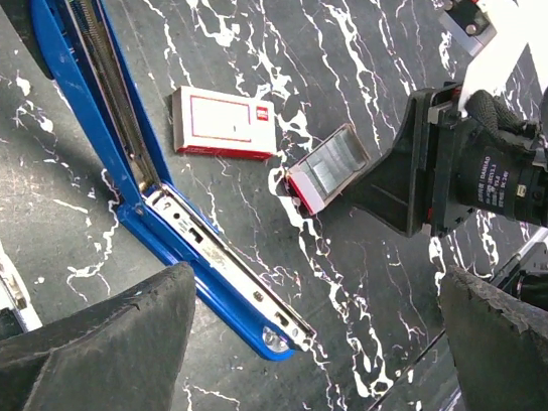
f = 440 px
distance camera point 26,375
Use cm.
Seen from the camera, point 26,375 lies at a depth of 6.9 cm.

Quick one: depth of point 85,243? Use cm.
Judging by eye, point 85,243 is 24.9 cm from the camera.

the depth at point 150,144? Use cm.
The depth of point 150,144 is 22.8 cm.

By what amount is point 436,295 deeper than point 170,25? Use cm.
Subtracting the depth of point 170,25 from that of point 436,295 gives 12.6 cm.

